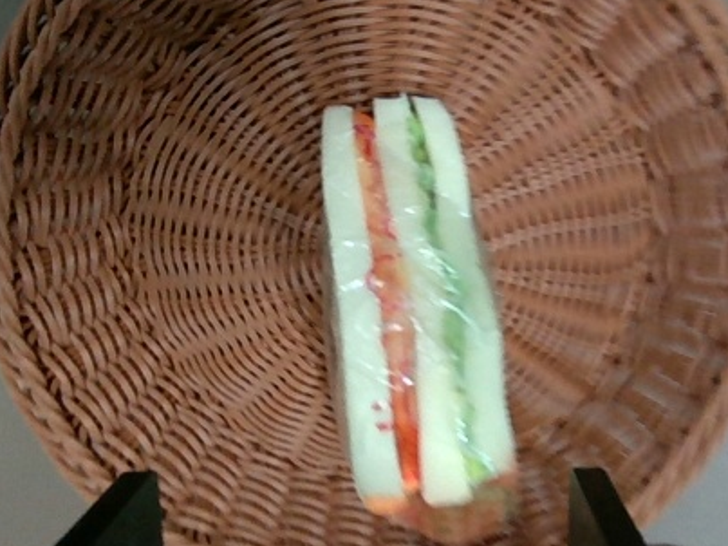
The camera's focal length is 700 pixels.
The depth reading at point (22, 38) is 25 cm.
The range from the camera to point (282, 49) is 28 cm.
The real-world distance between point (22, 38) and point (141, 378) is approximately 14 cm.
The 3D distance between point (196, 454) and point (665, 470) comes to 19 cm.
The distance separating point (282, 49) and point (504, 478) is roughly 18 cm.
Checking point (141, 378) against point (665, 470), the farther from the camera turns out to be point (141, 378).
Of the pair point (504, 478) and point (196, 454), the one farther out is point (196, 454).
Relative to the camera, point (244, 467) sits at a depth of 31 cm.
